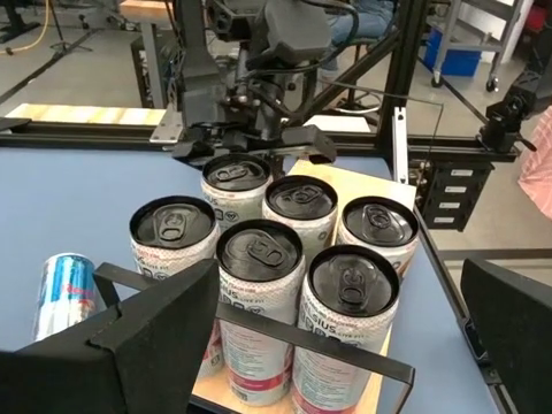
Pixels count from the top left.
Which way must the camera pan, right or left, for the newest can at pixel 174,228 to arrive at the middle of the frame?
Left

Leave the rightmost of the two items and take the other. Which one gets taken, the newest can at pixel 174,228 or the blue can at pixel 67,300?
The blue can

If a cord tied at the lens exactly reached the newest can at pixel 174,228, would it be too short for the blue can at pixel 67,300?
Yes

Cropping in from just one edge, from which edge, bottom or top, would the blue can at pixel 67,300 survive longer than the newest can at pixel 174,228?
Top

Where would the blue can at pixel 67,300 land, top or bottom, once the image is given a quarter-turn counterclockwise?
Bottom

